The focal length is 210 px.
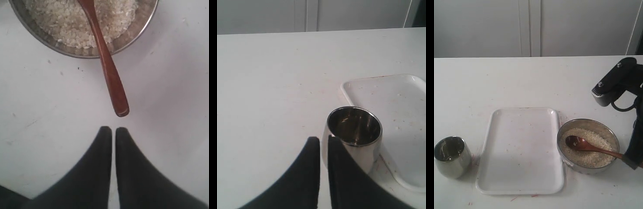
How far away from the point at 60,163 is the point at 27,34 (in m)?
0.18

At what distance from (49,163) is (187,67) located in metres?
0.24

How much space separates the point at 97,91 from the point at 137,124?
8.2 cm

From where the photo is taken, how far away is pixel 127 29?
22.9 centimetres

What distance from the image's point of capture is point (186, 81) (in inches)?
12.76

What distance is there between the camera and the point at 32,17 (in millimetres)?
218

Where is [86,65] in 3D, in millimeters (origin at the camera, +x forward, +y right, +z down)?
(285, -24, -52)

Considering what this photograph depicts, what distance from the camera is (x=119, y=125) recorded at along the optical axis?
1.040ft

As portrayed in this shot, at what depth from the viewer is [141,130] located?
328mm

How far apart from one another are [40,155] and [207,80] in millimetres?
272

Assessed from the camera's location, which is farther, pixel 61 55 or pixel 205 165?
pixel 205 165

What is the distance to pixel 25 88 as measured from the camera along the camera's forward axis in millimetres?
275

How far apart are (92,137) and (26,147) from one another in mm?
88

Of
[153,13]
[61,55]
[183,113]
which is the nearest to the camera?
[153,13]

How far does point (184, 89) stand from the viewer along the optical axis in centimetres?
32.7

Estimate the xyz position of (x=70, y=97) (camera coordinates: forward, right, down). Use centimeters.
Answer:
(29.0, -4.6, -1.0)

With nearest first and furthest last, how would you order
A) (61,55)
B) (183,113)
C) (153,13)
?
(153,13) < (61,55) < (183,113)

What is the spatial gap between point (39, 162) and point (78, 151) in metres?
0.05

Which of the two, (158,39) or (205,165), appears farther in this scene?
(205,165)

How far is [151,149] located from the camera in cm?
34.1

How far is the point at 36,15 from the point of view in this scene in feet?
0.72

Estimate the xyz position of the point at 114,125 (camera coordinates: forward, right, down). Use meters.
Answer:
(0.315, 0.015, 0.030)
